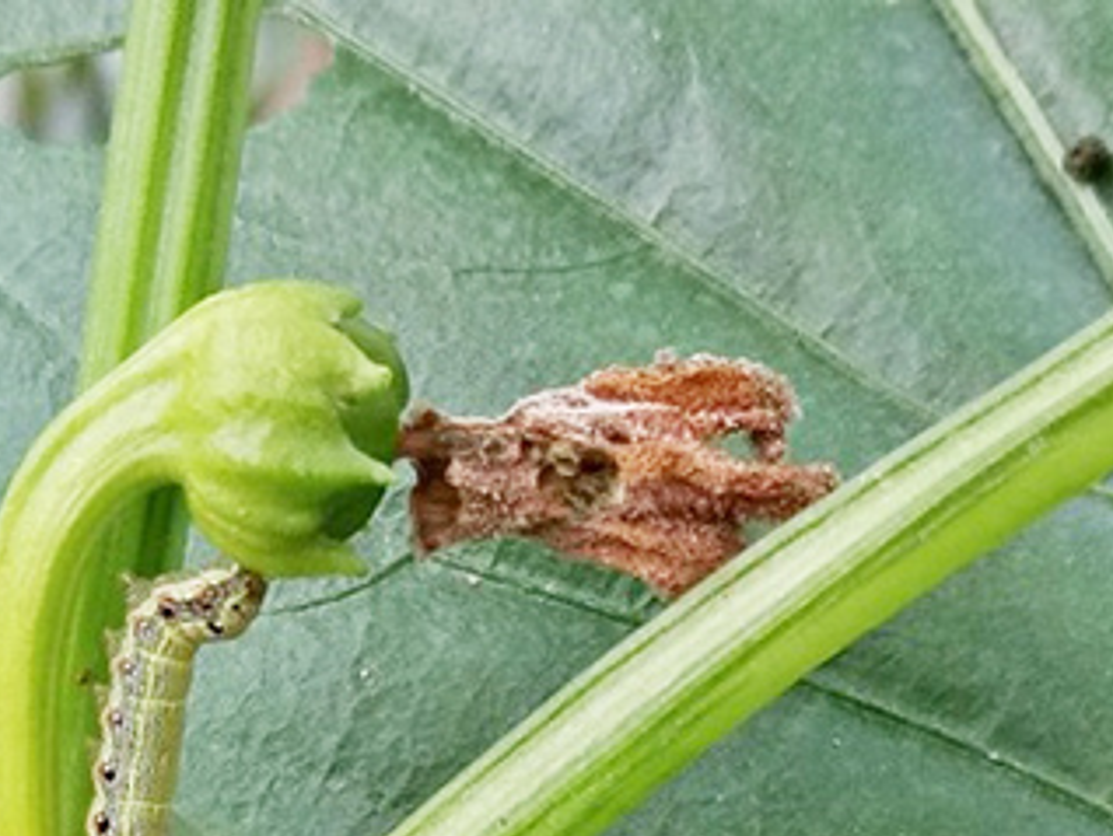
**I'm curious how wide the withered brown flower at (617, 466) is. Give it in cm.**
about 0.8 centimeters

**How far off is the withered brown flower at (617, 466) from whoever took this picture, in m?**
about 0.146 meters

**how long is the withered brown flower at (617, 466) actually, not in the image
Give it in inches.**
about 0.6 inches

